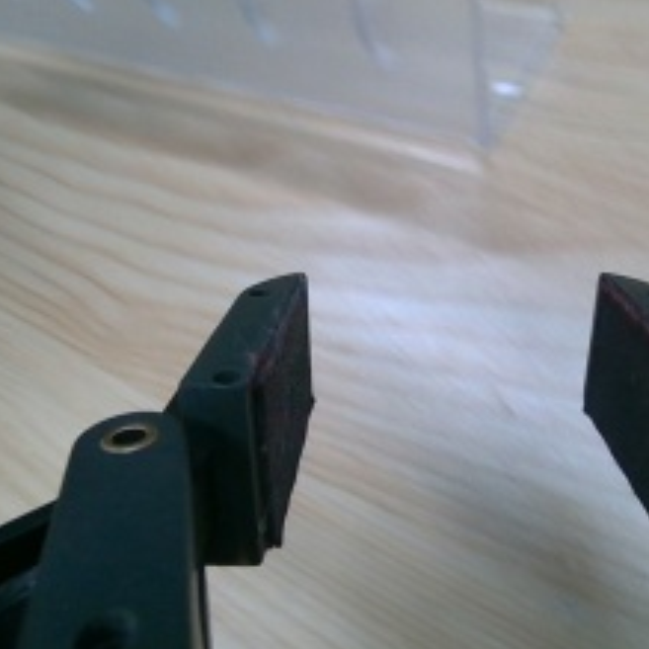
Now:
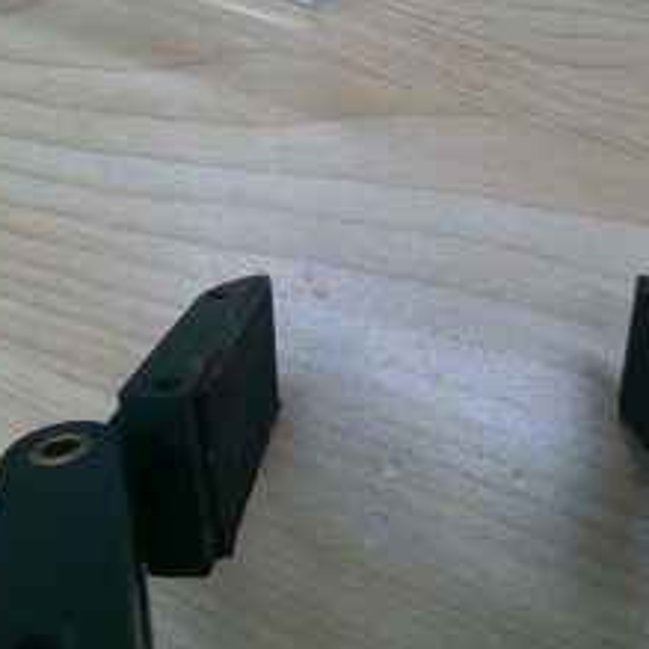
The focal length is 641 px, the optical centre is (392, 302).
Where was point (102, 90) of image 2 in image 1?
[318, 230]
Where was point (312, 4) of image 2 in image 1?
[482, 146]
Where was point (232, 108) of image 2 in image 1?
[423, 244]
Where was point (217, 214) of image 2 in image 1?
[418, 339]
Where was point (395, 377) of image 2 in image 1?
[573, 484]
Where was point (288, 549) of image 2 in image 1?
[494, 626]
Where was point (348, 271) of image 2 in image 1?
[528, 389]
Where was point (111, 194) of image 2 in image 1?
[333, 320]
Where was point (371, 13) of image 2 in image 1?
[533, 153]
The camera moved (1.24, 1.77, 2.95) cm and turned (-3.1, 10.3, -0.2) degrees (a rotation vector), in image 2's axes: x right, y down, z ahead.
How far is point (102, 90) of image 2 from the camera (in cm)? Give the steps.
Match in image 1: (318, 230)
Lens distortion: small
Corrected for the turn = (318, 230) rotated by (3.1, -10.3, 0.2) degrees = (197, 191)
Shift in y = 191 − 90 = 101 px
Pixels from centre = 191 − 302 = -111 px
Depth = (focal length × move down − pixels from centre × move ahead) ÷ shift = (641 × 1.77 − (-111) × 2.95) ÷ 101 = (1134.57 − (-327.45)) ÷ 101 = 1462.02 ÷ 101 = 14.5 cm
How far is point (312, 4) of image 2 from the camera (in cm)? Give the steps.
Match in image 1: (482, 146)
Lens distortion: small
Corrected for the turn = (482, 146) rotated by (3.1, -10.3, 0.2) degrees = (367, 110)
Shift in y = 110 − 4 = 106 px
Pixels from centre = 110 − 302 = -192 px
Depth = (focal length × move down − pixels from centre × move ahead) ÷ shift = (641 × 1.77 − (-192) × 2.95) ÷ 106 = (1134.57 − (-566.4)) ÷ 106 = 1700.97 ÷ 106 = 16.0 cm
